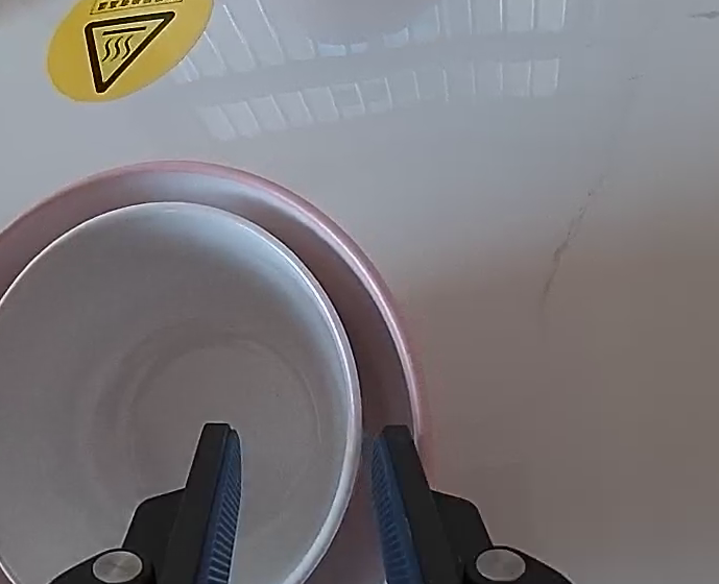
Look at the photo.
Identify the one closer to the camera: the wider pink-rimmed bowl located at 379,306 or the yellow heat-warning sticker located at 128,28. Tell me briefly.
Looks like the wider pink-rimmed bowl.
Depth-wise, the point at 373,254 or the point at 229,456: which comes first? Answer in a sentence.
The point at 229,456 is in front.
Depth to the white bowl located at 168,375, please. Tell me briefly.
163 millimeters from the camera.
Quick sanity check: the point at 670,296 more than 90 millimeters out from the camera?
Yes
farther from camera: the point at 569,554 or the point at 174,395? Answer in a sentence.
The point at 569,554 is farther.
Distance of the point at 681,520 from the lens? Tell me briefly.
186 millimeters.
